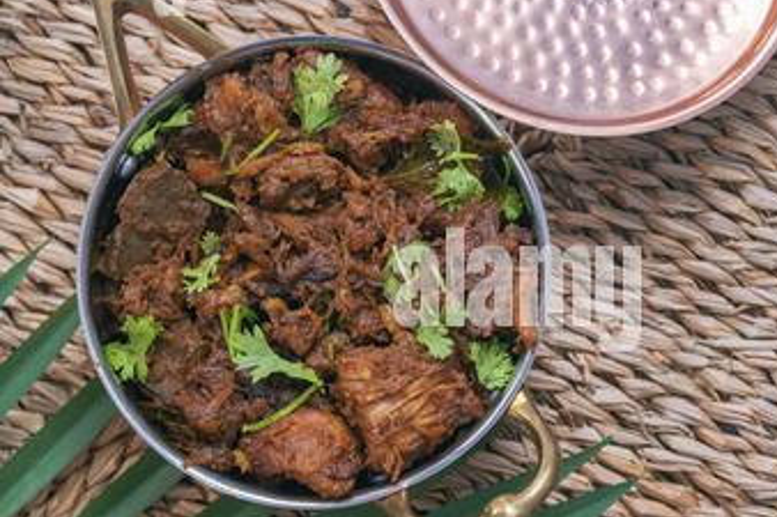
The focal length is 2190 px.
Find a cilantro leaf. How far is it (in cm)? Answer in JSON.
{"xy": [258, 352], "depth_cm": 68.7}
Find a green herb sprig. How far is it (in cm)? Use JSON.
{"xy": [454, 168], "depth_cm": 71.0}
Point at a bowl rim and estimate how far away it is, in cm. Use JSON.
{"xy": [104, 201], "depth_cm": 70.0}
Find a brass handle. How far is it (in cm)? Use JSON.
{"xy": [495, 511], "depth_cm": 68.5}
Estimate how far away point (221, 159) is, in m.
0.703
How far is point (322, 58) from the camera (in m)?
0.709
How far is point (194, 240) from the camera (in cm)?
69.8
